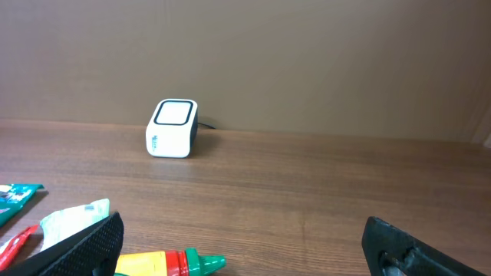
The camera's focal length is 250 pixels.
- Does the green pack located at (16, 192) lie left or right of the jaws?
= left
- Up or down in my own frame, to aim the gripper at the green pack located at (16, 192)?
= down
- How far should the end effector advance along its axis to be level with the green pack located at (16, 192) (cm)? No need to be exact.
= 23
